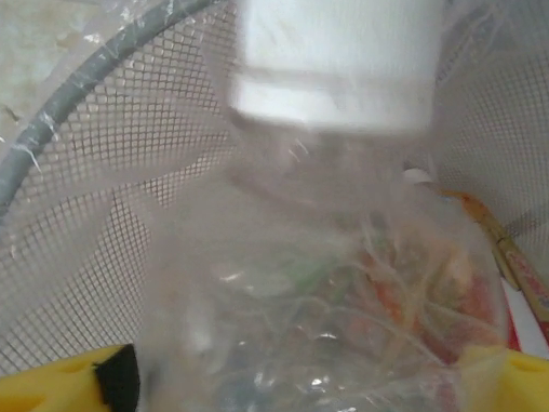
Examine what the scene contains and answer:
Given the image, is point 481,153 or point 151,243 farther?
point 481,153

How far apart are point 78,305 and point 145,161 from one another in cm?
6.1

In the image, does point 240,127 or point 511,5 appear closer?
point 511,5

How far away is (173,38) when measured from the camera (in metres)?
0.153

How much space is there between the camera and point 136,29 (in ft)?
0.478

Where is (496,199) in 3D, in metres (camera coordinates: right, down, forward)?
(0.141, -0.004, 0.262)

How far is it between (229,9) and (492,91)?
0.125 m

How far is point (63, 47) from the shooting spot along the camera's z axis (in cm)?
51.0

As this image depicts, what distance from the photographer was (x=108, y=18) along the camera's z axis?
0.142 m

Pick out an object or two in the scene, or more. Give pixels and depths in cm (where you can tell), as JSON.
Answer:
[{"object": "grey bin", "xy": [16, 169], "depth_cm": 13.7}, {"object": "blurred clear bottle", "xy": [319, 298]}]

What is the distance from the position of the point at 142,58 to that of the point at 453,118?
155 millimetres

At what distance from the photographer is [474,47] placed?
171 mm

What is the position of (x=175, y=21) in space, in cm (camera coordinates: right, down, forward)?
(-3.4, -6.4, 14.9)

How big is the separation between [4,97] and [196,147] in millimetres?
427

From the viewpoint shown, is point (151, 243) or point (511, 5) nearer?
point (511, 5)

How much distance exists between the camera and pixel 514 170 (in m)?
0.229

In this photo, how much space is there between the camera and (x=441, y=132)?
0.233 m

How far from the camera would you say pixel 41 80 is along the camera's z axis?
0.502 meters
